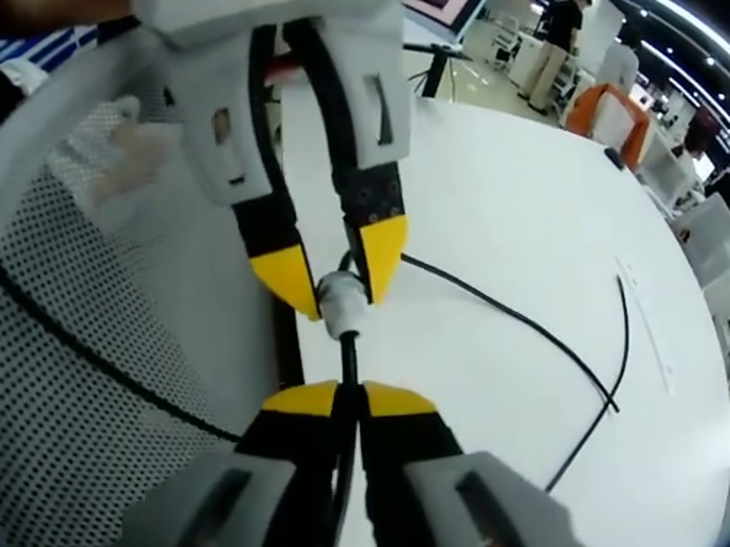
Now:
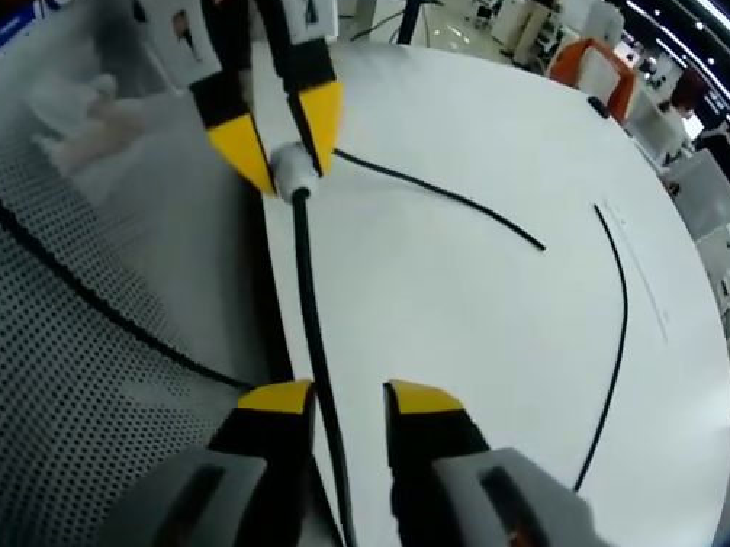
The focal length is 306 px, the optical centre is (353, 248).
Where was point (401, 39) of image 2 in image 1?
[426, 92]
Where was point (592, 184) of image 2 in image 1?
[608, 248]
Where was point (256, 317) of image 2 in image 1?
[281, 384]
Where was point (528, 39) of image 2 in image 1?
[546, 84]
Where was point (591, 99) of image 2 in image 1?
[608, 151]
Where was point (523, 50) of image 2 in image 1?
[540, 94]
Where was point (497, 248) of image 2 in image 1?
[512, 322]
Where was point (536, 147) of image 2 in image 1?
[554, 211]
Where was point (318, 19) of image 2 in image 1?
moved
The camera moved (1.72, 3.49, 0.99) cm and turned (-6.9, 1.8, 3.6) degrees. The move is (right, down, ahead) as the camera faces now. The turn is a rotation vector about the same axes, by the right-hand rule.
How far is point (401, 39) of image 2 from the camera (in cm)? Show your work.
Same point in image 1: (426, 92)
Lens distortion: too large to triangulate
Depth ≈ 62.5 cm
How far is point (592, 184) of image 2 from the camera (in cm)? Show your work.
Same point in image 1: (608, 248)
Lens distortion: too large to triangulate
Depth ≈ 44.0 cm
